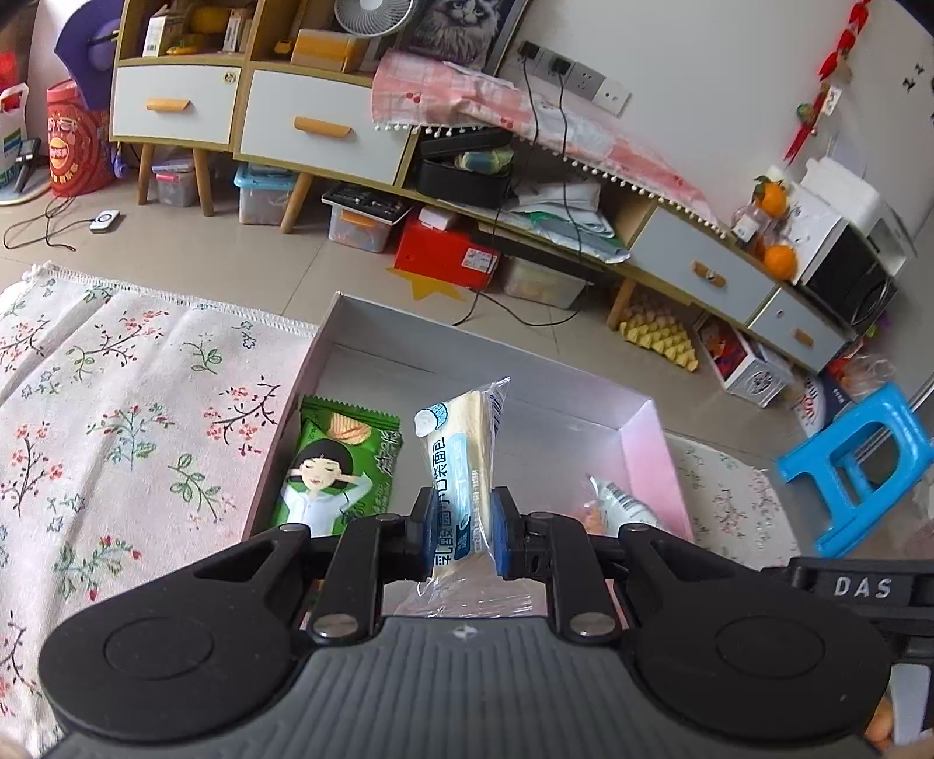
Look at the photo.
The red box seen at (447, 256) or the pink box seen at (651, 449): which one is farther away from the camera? the red box
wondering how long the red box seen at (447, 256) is about 225 millimeters
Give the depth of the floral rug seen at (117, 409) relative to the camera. about 196 millimeters
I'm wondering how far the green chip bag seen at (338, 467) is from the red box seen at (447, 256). about 834 millimeters
